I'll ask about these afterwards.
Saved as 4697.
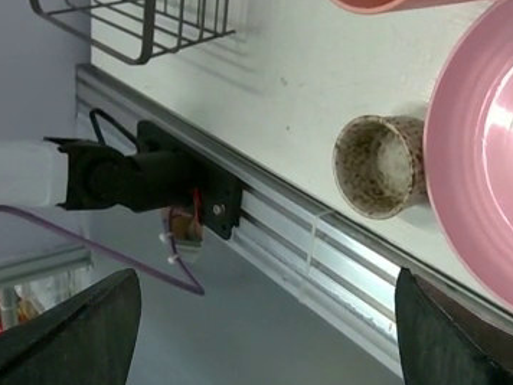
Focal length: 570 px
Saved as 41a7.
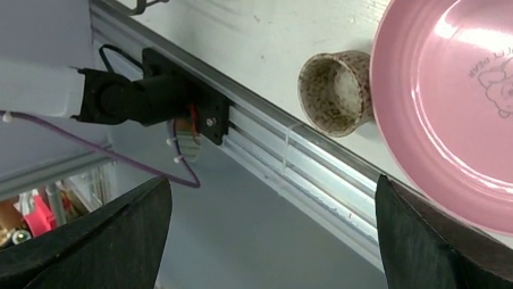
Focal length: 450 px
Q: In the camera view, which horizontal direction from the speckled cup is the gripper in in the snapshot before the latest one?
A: Left.
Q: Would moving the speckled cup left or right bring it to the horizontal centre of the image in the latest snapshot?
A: Left.
